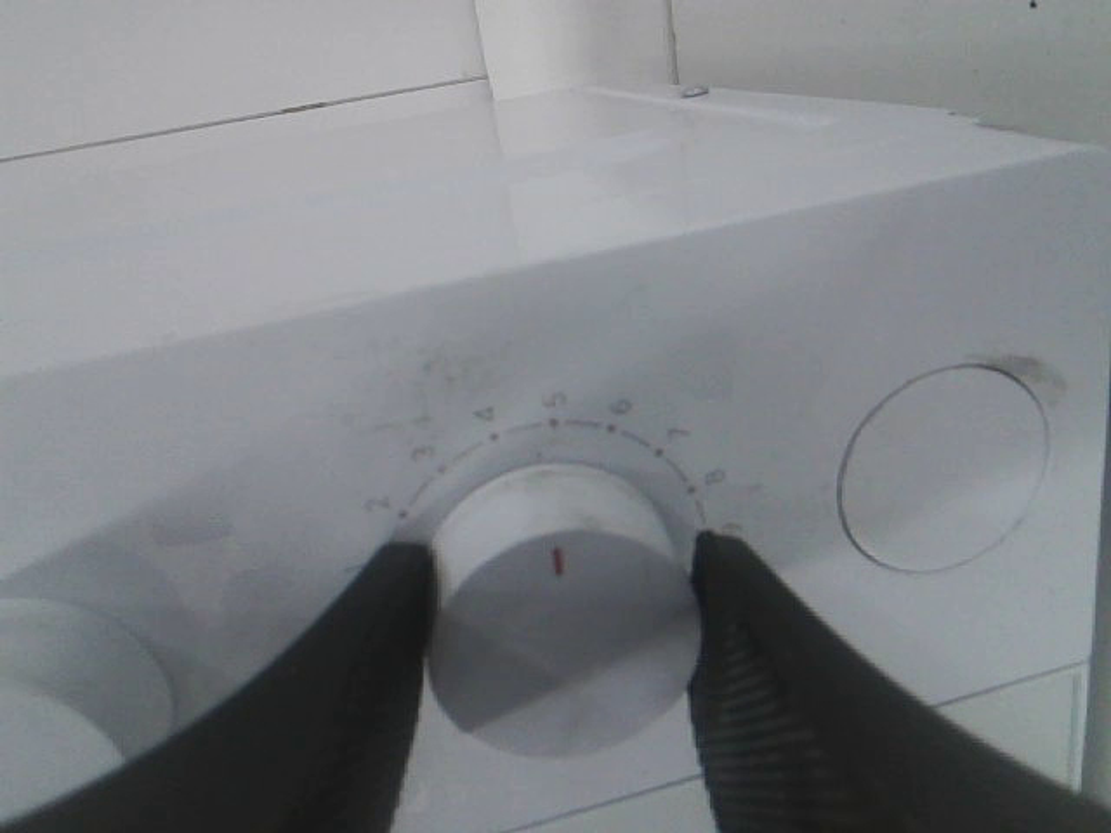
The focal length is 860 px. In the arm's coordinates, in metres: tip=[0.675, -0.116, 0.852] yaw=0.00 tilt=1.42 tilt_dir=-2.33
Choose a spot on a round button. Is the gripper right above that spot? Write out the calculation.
Round button: pixel (941, 471)
Spot straight below the gripper: (556, 608)
Gap right in the image ≈ -0.009 m (as if seen from straight overhead; perspective puts the point's pixel right of the landing spot)
Gap up in the image ≈ -0.006 m (as if seen from straight overhead; perspective puts the point's pixel above the landing spot)
Image right, in the arm's axes = (cos(yaw), sin(yaw)) = (cos(0.00), sin(0.00)) = (1.000, 0.000)
Image up, in the arm's axes = (-sin(yaw), cos(yaw)) = (0.000, 1.000)
Move = gap right × image right + gap up × image up = -0.009 × (1.000, 0.000) + (-0.006) × (0.000, 1.000) = (-0.009, -0.006) m
New position = tip + move = (0.675, -0.116) + (-0.009, -0.006) = (0.666, -0.122) m
Distance to move = √((-0.009)² + (-0.006)²) = 0.011 m
Lined up (within 0.02 m)? 0.011 < 0.02, so yes
